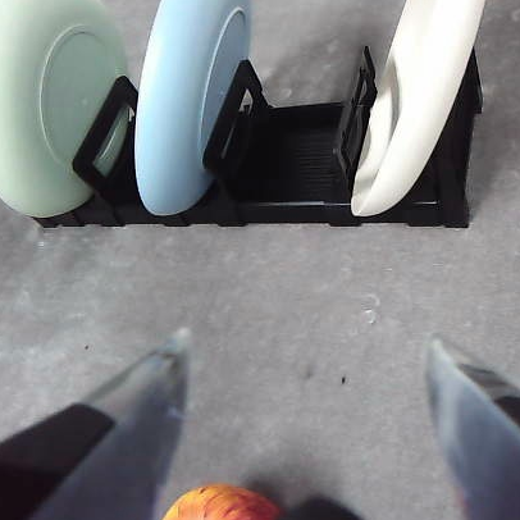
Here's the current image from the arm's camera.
Operator: Which lies nearer to the arm's fingertips, the blue plate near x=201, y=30 or the apple?
Robot: The apple
